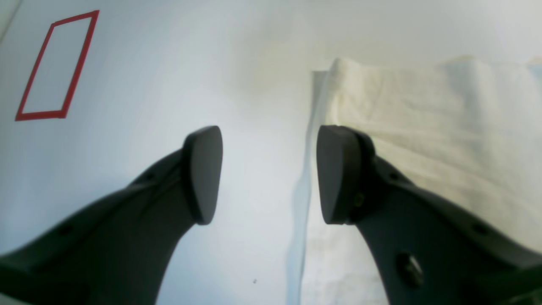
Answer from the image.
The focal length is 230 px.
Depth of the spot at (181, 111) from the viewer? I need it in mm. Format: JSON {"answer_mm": 246}
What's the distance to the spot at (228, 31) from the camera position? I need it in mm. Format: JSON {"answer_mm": 261}
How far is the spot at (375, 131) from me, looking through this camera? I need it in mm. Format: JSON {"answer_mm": 196}
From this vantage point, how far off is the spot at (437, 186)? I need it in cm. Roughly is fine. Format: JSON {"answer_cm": 18}
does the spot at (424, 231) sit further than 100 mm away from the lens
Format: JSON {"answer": false}
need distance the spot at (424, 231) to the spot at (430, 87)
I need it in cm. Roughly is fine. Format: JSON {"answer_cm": 18}
